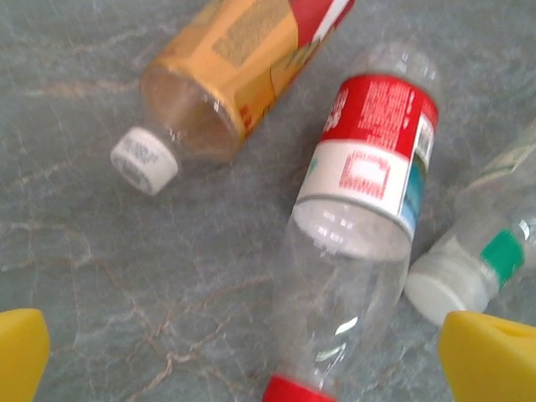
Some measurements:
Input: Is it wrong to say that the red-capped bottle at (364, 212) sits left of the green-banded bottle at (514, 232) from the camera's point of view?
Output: No.
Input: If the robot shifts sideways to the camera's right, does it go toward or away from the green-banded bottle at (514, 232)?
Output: Toward.
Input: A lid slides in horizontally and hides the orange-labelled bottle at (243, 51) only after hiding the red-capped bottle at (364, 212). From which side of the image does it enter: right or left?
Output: Right.
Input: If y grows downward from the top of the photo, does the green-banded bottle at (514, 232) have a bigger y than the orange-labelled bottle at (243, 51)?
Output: Yes.
